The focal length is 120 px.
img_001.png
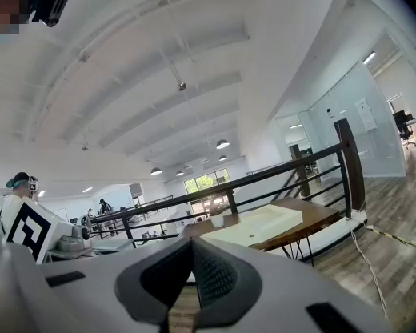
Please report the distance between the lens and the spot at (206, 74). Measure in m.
The distance from the camera to the spot at (206, 74) comes out to 2.9 m.
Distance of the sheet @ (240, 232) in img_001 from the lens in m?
The picture puts the sheet @ (240, 232) in img_001 at a depth of 0.6 m.
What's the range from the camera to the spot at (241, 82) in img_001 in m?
The distance between the lens and the spot at (241, 82) in img_001 is 3.3 m.
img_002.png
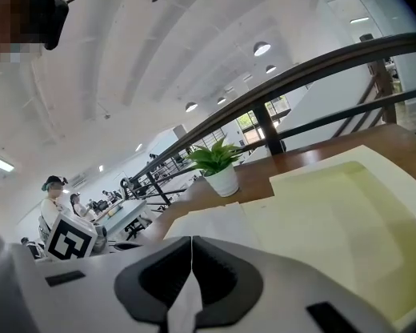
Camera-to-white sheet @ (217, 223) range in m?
The distance between the lens and the white sheet @ (217, 223) is 0.3 m.
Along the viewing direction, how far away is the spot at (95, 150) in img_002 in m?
In camera coordinates, the spot at (95, 150) in img_002 has a depth of 2.9 m.
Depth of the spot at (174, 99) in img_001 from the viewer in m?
The camera is separated from the spot at (174, 99) in img_001 by 3.2 m.
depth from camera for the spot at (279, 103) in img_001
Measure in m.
The camera is separated from the spot at (279, 103) in img_001 by 2.3 m.
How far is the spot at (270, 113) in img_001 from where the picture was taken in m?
Along the camera's viewing axis, the spot at (270, 113) in img_001 is 2.7 m out.
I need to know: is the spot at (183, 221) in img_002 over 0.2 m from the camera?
Yes
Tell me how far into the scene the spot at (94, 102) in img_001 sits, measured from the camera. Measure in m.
The distance between the lens and the spot at (94, 102) in img_001 is 2.0 m.
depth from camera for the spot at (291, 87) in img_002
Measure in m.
The spot at (291, 87) in img_002 sits 0.4 m from the camera.
